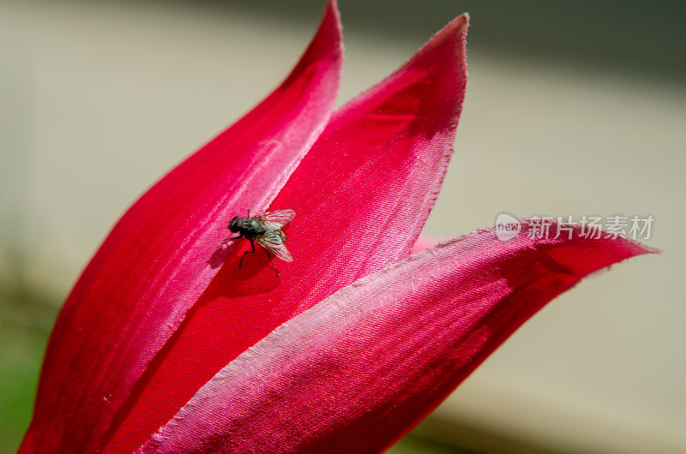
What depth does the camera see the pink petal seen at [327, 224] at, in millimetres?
about 119 millimetres

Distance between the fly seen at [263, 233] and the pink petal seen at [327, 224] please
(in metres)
about 0.008 metres

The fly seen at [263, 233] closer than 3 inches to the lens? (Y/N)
N

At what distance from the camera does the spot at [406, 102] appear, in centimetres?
about 12.5 centimetres

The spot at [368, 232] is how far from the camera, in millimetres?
about 117 millimetres

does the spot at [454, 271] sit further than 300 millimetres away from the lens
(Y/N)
N

